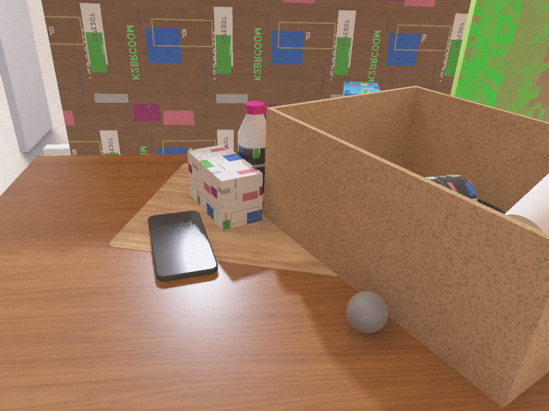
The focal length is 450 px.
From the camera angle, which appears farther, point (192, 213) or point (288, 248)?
point (192, 213)

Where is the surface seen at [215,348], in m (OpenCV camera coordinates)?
(-0.060, 0.144, 0.449)

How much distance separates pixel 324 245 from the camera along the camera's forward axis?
571mm

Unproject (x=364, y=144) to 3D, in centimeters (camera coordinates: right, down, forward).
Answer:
(14.9, -10.0, 73.9)

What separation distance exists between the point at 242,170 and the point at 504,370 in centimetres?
40.5

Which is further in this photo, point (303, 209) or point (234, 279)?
point (303, 209)

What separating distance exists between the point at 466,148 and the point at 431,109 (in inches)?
3.56

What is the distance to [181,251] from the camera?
58.1 centimetres

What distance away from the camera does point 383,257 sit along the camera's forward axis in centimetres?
48.2

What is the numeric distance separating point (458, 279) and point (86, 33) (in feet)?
3.057

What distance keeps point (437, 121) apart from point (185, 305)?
1.634 feet

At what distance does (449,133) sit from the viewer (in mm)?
716

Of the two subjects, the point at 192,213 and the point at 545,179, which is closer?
the point at 545,179

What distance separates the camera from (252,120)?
67.4 centimetres

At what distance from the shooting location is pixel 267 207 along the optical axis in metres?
0.672

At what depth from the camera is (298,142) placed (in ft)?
1.853

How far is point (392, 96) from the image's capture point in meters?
0.727
